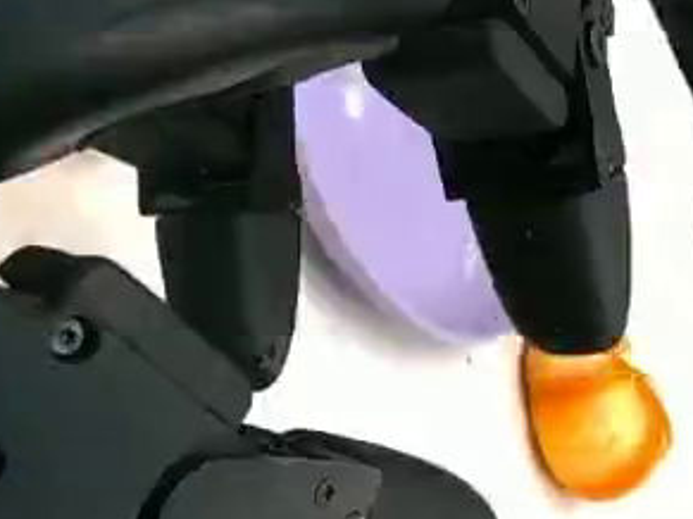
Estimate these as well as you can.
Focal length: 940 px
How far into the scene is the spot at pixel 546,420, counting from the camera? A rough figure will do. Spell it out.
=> forty-two centimetres
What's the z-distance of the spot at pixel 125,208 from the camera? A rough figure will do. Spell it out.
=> twenty-eight centimetres
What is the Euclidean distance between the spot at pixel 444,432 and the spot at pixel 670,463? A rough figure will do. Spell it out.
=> twenty-four centimetres
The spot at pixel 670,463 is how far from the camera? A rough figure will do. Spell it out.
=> fifty-five centimetres
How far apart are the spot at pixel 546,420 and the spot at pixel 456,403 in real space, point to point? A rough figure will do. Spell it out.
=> five centimetres
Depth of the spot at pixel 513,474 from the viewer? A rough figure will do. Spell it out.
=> forty-one centimetres
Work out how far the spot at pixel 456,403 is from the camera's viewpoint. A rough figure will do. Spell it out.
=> thirty-nine centimetres
